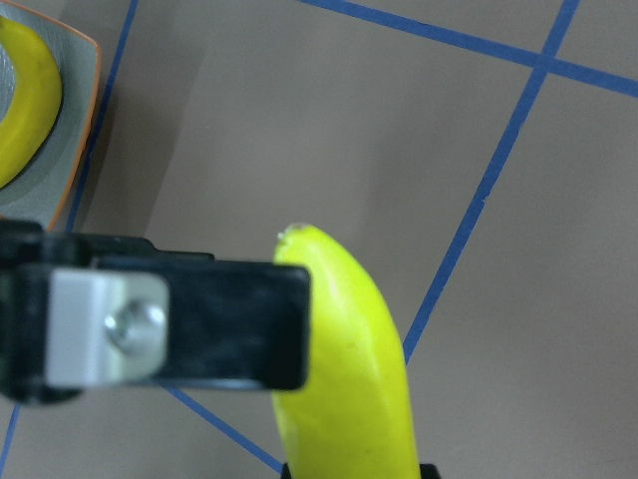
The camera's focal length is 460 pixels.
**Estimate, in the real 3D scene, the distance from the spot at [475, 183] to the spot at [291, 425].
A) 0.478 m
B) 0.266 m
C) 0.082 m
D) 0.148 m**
B)

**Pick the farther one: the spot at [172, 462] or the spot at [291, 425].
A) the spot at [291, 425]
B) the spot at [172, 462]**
B)

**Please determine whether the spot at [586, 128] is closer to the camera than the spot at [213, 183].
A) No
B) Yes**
B)

